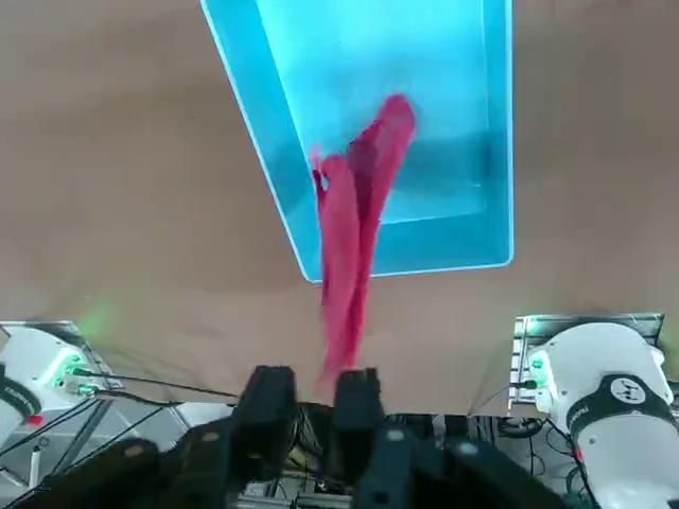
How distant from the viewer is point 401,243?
20.46 inches

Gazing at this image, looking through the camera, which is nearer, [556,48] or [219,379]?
[556,48]

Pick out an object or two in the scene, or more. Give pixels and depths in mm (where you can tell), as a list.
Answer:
- counter [106, 159]: 571 mm
- storage box [255, 127]: 409 mm
- rag [357, 211]

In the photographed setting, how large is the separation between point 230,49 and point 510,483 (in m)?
0.398

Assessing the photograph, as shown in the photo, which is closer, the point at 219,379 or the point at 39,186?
the point at 39,186

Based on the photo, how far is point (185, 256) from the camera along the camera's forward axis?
66.0cm

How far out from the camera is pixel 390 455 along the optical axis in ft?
0.310

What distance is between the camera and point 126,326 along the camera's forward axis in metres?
0.802

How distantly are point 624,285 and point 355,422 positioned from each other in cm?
58.9

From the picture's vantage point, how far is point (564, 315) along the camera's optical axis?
0.607 metres

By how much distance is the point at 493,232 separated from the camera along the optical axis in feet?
1.577

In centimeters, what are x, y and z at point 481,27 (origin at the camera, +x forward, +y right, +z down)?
(40.2, 13.7, -22.9)

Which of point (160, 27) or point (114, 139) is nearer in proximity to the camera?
point (160, 27)

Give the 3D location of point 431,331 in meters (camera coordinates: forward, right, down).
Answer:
(0.671, 0.145, 0.119)

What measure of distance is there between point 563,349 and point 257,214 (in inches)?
19.23

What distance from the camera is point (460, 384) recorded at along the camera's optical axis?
743 millimetres

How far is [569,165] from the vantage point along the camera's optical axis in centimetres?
47.1

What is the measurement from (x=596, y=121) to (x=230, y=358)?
2.329 ft
